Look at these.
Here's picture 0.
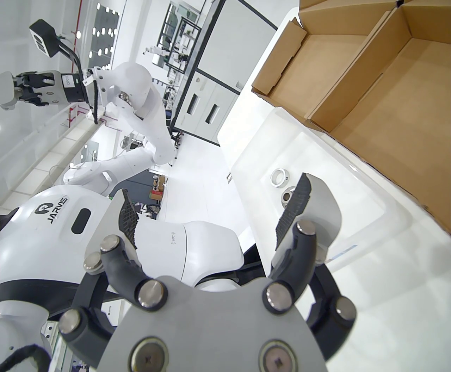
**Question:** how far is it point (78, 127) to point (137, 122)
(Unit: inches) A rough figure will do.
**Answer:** 273 in

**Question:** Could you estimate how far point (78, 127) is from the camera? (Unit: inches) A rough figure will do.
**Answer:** 219 in

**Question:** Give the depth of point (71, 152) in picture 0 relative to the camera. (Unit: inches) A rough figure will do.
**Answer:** 205 in

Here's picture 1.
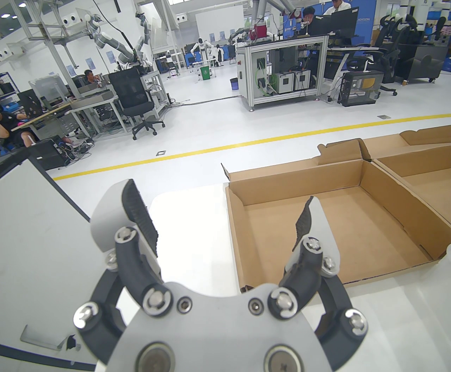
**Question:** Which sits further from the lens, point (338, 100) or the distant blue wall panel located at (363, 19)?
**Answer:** the distant blue wall panel located at (363, 19)

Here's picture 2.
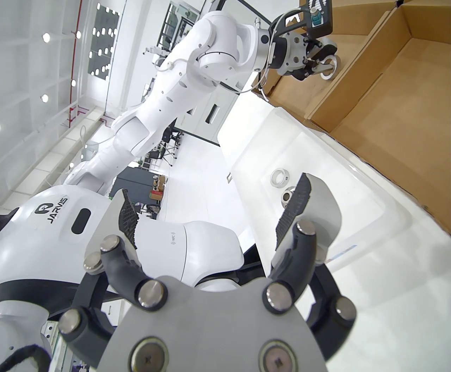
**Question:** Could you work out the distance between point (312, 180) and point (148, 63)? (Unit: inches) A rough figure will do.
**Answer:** 273 in

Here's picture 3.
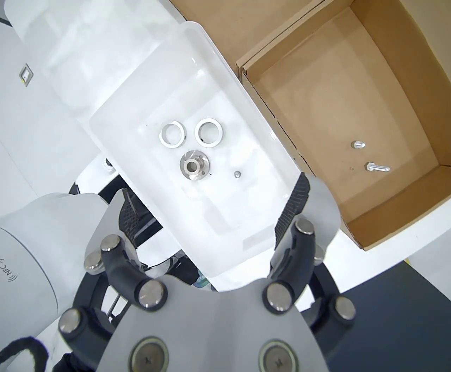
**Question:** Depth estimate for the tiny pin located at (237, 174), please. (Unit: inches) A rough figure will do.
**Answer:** 12 in

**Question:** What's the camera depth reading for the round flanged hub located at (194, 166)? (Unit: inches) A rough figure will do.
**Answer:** 12 in

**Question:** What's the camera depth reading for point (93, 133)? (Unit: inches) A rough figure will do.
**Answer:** 9 in

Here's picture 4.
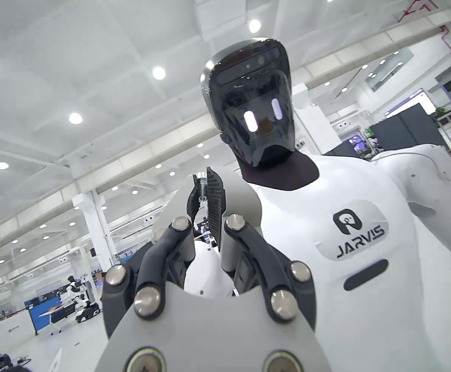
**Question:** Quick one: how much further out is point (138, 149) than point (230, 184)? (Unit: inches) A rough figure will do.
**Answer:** 203 in

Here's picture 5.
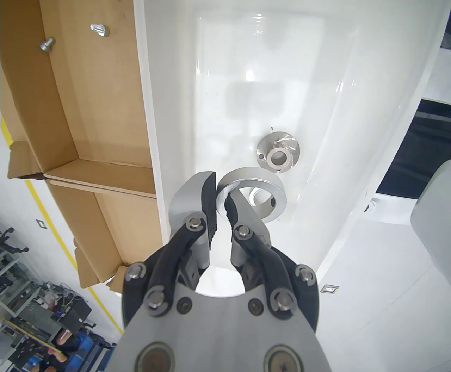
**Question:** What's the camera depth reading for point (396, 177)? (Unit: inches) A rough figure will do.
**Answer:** 21 in

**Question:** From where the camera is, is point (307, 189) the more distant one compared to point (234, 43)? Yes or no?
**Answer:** yes

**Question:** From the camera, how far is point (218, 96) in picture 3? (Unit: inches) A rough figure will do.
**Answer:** 11 in

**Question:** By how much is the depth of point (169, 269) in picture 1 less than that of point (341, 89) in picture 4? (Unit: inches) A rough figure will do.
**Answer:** 234 in

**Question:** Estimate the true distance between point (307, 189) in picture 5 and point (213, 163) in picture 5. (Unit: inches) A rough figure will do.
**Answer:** 6 in

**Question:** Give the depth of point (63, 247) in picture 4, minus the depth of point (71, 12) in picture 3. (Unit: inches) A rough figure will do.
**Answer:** 233 in

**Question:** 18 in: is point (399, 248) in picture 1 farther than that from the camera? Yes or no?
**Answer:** no

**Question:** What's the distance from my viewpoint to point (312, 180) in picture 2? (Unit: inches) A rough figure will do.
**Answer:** 4 in

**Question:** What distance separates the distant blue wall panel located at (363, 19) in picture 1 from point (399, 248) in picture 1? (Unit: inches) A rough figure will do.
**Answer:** 262 in

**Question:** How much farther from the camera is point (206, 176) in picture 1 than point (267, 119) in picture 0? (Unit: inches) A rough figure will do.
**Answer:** 55 in

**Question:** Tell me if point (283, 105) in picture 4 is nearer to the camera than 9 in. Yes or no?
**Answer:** no

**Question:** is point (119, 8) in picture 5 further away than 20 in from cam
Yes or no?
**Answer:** no

